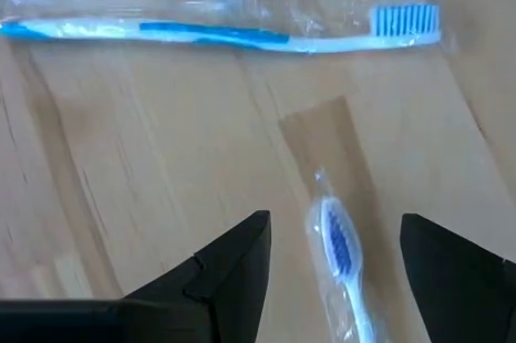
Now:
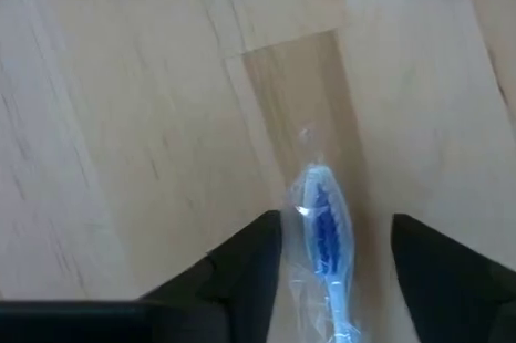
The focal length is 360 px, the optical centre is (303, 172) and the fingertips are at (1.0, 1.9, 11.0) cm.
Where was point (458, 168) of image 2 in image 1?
[449, 190]
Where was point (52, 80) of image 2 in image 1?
[155, 150]
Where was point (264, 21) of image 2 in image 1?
[291, 96]
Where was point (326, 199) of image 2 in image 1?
[335, 221]
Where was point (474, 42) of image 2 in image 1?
[453, 95]
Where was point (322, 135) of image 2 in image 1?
[337, 174]
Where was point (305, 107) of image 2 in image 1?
[326, 154]
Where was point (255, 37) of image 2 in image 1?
[285, 108]
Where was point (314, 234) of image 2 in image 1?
[330, 245]
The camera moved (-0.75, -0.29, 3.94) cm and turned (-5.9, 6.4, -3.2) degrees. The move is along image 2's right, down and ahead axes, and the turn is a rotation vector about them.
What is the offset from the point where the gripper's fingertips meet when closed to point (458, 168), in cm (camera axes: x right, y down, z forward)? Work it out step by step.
In image 1: (449, 190)
Lens distortion: small
Without the rotation = (449, 190) rotated by (5.9, -6.4, 3.2) degrees = (404, 160)
Parallax in x = 404 - 458 = -54 px
Pixels from centre = 404 - 303 = 101 px
Depth = (focal length · move right - pixels from centre · move ahead) / parallax = (360 · (-0.75) - 101 · 3.94) / (-54) = (-270 - 397.94) / (-54) = -667.94 / (-54) = 12.4 cm
Right of the camera = (x - centre x) · depth / focal length = (458 - 303) · 12.4 / 360 = 5.3 cm
Down from the camera = (y - centre y) · depth / focal length = (168 - 172) · 12.4 / 360 = -0.1 cm
From the fingertips = (right, down, depth) - fingertips = (5.3, -0.1, 12.4) - (1.0, 1.9, 11.0) = (4.3, -2.0, 1.4) cm
Between the fingers? no
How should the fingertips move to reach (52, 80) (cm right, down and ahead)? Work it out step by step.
In image 1: (155, 150)
Lens distortion: small
Without the rotation = (155, 150) rotated by (5.9, -6.4, 3.2) degrees = (106, 100)
Parallax in x = 106 - 52 = 54 px
Pixels from centre = 106 - 303 = -197 px
Depth = (focal length · move right - pixels from centre · move ahead) / parallax = (360 · (-0.75) - (-197) · 3.94) / 54 = (-270 - (-776.18)) / 54 = 506.18 / 54 = 9.4 cm
Right of the camera = (x - centre x) · depth / focal length = (52 - 303) · 9.4 / 360 = -6.6 cm
Down from the camera = (y - centre y) · depth / focal length = (80 - 172) · 9.4 / 360 = -2.4 cm
From the fingertips = (right, down, depth) - fingertips = (-6.6, -2.4, 9.4) - (1.0, 1.9, 11.0) = (-7.6, -4.3, -1.6) cm
Between the fingers? no
